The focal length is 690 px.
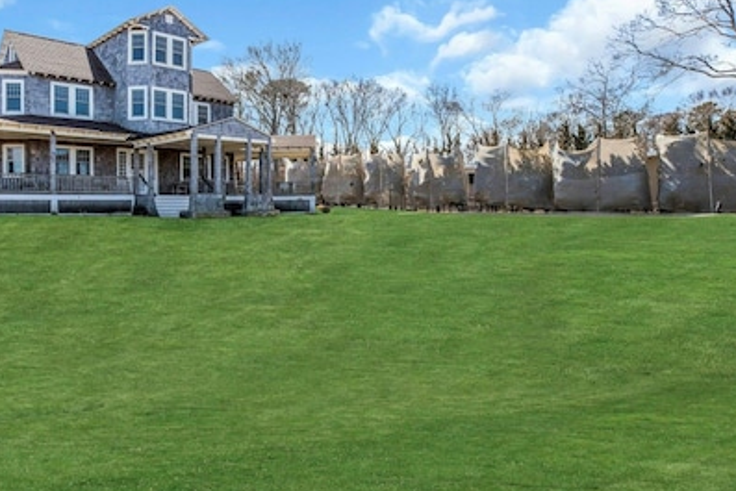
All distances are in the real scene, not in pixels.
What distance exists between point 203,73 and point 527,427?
36018 millimetres

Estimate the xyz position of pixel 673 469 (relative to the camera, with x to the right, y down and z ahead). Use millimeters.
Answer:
(2706, 1993, 6687)

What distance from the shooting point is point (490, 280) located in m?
16.9

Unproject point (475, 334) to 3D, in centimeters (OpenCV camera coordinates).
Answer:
(192, 160, 1301)

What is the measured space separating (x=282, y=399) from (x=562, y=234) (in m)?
15.6

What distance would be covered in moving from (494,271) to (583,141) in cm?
2955

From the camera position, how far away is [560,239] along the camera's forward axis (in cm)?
2191

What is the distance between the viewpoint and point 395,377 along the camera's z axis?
34.9 ft

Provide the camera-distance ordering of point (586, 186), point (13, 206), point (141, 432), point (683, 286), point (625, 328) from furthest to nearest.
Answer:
point (586, 186) > point (13, 206) > point (683, 286) > point (625, 328) > point (141, 432)

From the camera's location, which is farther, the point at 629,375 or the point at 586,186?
the point at 586,186

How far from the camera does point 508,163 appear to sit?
34510 millimetres

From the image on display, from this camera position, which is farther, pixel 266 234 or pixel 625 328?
pixel 266 234

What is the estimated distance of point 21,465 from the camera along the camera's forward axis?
6.42 meters

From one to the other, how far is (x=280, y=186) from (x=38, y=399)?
26239 mm

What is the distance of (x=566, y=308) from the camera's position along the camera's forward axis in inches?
578

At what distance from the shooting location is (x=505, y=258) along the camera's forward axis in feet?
63.2

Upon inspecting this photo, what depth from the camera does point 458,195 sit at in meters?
37.2

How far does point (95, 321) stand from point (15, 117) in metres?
20.7

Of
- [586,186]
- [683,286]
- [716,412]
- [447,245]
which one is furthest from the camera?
[586,186]

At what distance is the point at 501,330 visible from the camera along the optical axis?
1327 centimetres

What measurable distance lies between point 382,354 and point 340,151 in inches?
2364

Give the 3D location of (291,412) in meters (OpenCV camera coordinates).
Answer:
(-0.97, 2.08, 8.69)
